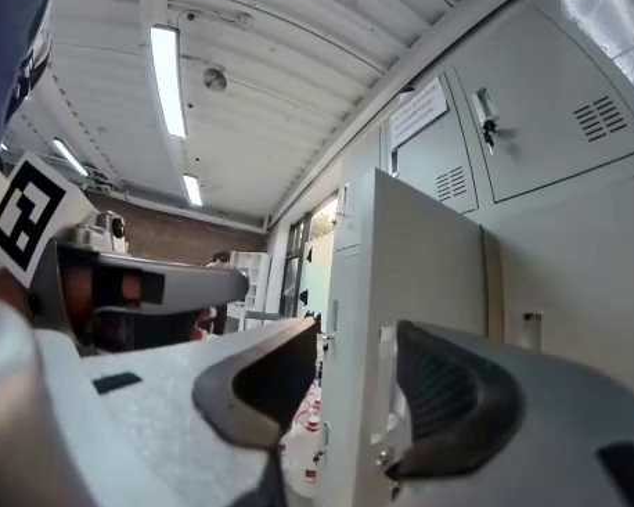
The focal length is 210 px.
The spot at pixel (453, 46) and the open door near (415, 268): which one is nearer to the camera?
open door near (415, 268)
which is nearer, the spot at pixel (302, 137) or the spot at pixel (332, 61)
spot at pixel (332, 61)
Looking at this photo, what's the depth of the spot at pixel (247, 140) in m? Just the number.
2.42
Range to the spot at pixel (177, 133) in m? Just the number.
1.79
